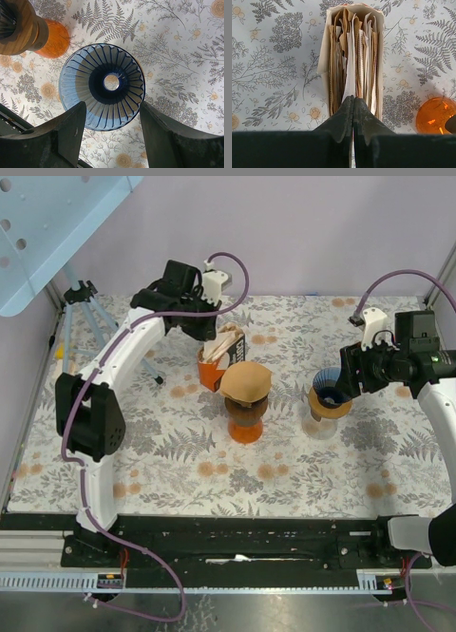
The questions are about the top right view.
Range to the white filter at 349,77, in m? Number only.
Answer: 0.172
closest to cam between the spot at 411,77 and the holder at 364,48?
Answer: holder at 364,48
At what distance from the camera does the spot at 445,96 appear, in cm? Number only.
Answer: 32.2
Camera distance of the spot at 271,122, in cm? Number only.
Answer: 32.6
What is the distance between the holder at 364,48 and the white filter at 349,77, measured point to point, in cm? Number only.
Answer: 3.5
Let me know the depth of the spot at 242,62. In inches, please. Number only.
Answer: 12.3
